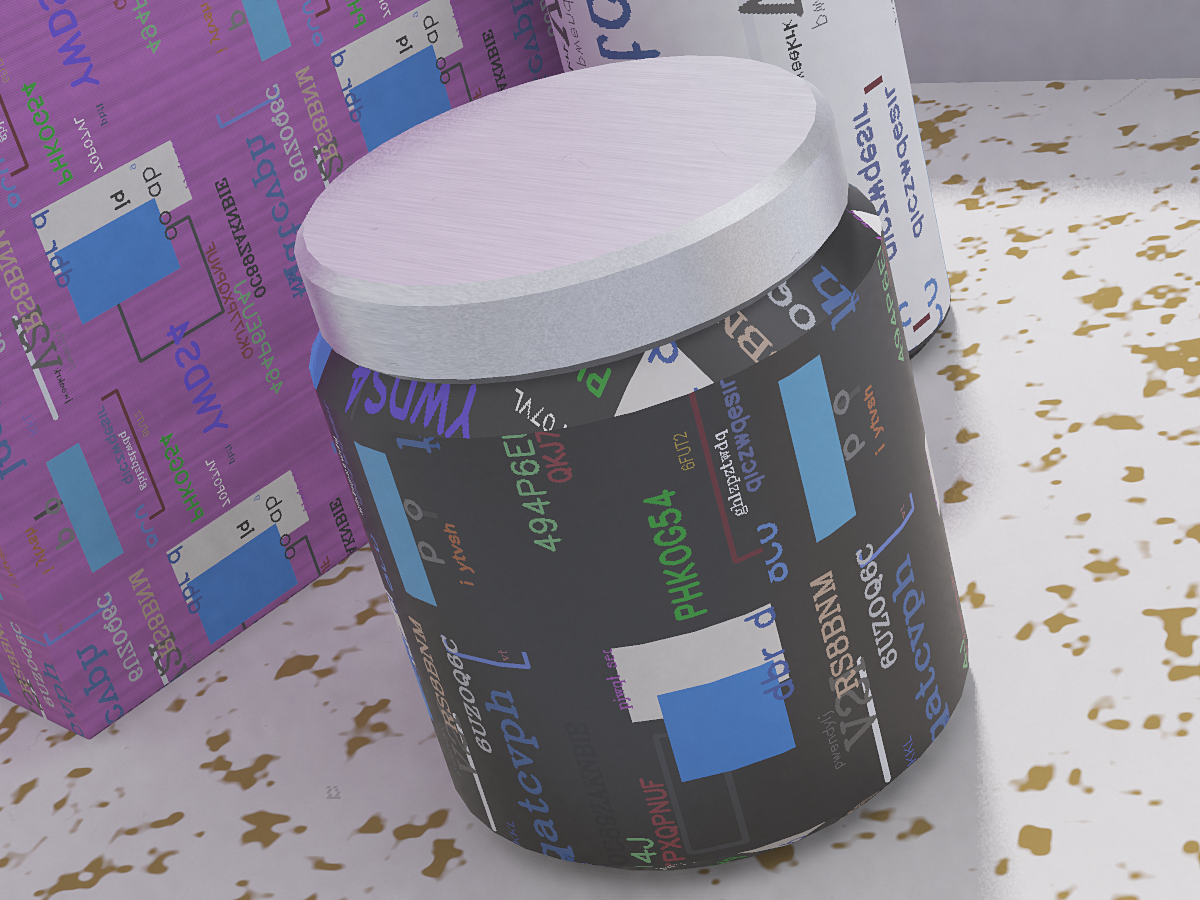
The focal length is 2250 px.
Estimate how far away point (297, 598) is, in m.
0.43
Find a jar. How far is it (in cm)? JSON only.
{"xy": [640, 458], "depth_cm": 29.5}
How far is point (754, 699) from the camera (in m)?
0.32
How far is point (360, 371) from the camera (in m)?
0.31
